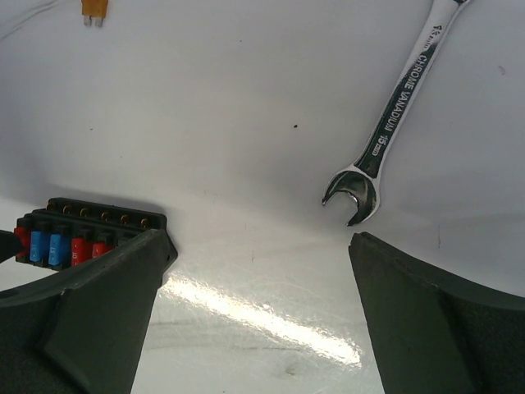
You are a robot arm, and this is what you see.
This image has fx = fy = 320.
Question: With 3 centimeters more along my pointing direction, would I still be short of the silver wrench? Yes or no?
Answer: Yes.

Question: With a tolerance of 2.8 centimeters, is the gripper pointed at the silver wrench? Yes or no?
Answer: No.

